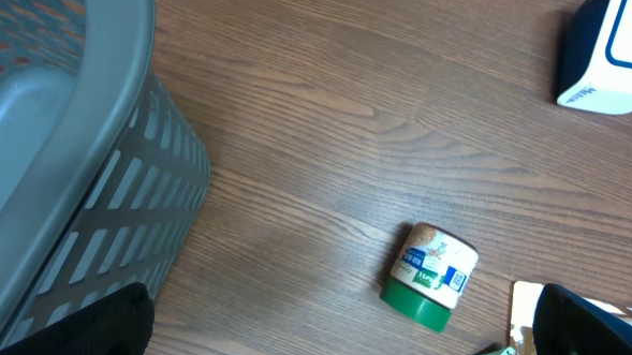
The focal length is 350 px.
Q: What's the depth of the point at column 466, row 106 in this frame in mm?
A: 391 mm
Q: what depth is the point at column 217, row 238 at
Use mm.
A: 368 mm
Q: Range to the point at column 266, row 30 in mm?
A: 399 mm
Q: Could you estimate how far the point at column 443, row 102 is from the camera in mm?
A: 392 mm
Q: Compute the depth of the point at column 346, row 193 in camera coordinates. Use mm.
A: 376 mm
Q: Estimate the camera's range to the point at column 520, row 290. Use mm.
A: 89 mm
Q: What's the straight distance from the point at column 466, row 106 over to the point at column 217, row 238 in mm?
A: 311 mm
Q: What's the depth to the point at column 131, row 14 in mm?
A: 103 mm
